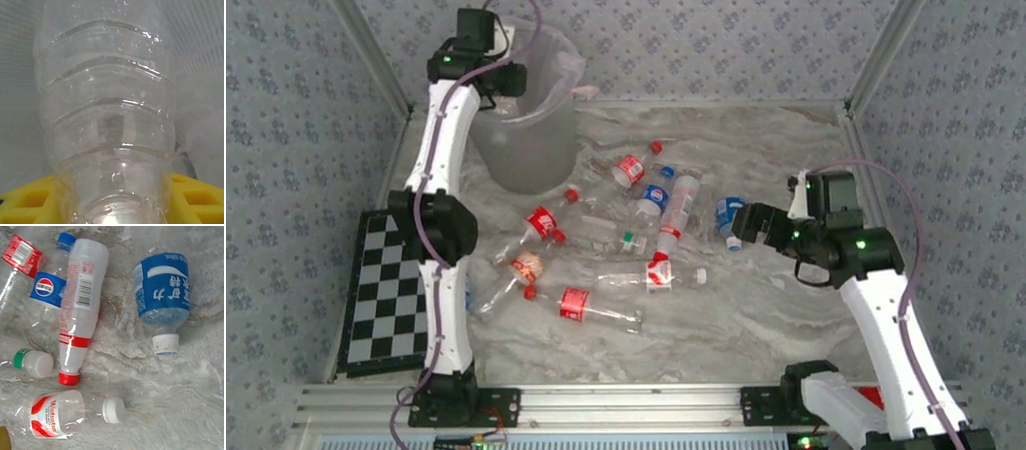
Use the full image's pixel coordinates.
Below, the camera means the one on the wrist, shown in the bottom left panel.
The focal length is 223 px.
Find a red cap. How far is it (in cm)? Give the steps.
Position in the image: (69, 379)
Edges: (58, 377), (78, 380)
Apparent span = √((78 - 58)² + (380 - 377)²) = 20 px
Physical span ≈ 2.9 cm
Distance from the camera = focal length · physical span / apparent span = 223 · 2.9 / 20 = 32.3 cm
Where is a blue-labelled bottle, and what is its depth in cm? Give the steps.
Position in the image: (162, 286)
Edges: (135, 286), (188, 284)
Apparent span = √((188 - 135)² + (286 - 284)²) = 53 px
Physical span ≈ 6.2 cm
Distance from the camera = focal length · physical span / apparent span = 223 · 6.2 / 53 = 26.1 cm
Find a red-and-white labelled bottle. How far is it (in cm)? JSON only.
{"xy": [57, 414], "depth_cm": 27.8}
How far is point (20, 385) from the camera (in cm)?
39.5
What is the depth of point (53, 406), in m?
0.284
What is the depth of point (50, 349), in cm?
37.6
